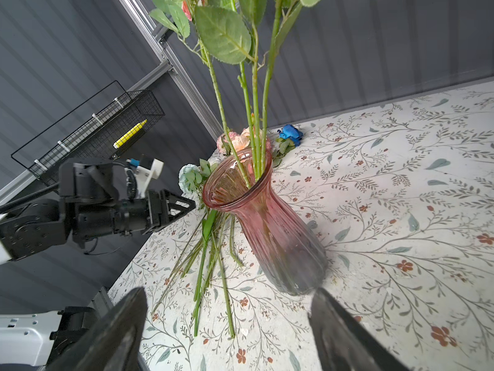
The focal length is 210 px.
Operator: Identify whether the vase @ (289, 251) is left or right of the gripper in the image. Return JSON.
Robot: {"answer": "right"}
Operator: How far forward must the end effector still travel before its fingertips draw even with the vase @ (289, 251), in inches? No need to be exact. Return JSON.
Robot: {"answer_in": 6}
